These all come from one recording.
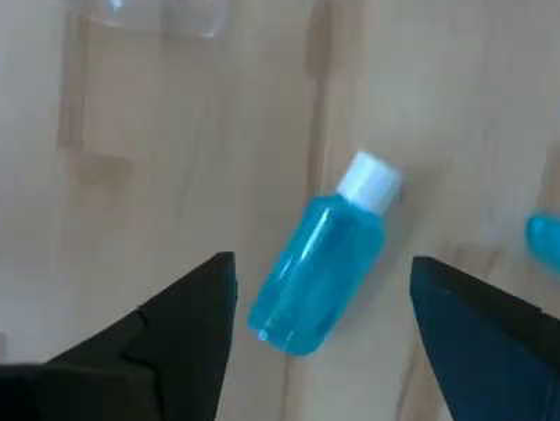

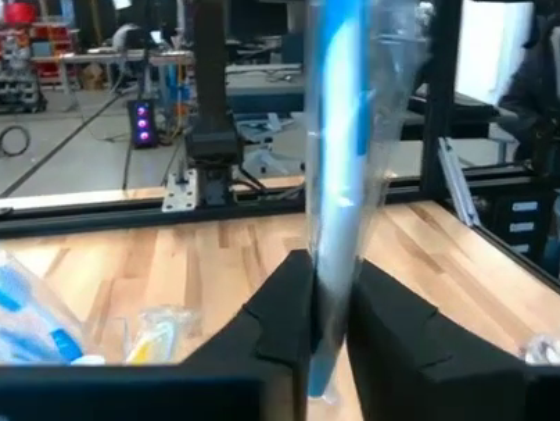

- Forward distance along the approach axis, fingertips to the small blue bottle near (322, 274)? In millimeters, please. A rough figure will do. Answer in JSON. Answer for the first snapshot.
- {"result_mm": 56}
